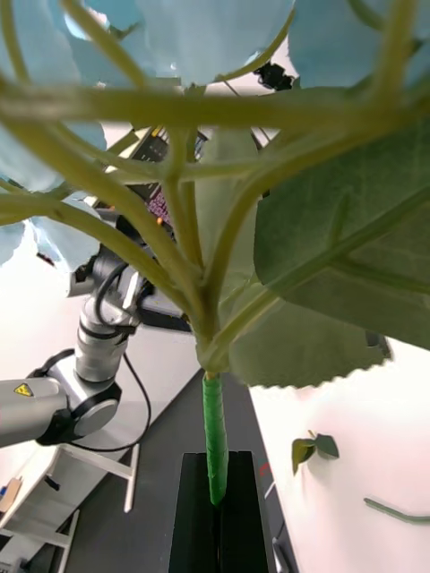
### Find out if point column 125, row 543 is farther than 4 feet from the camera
yes

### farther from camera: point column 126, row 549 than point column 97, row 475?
no

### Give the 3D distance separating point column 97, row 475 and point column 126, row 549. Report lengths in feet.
3.3 feet

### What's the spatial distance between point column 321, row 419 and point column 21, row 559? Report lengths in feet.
12.8 feet

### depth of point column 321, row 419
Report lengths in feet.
2.0 feet

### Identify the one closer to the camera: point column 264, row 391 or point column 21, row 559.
point column 264, row 391

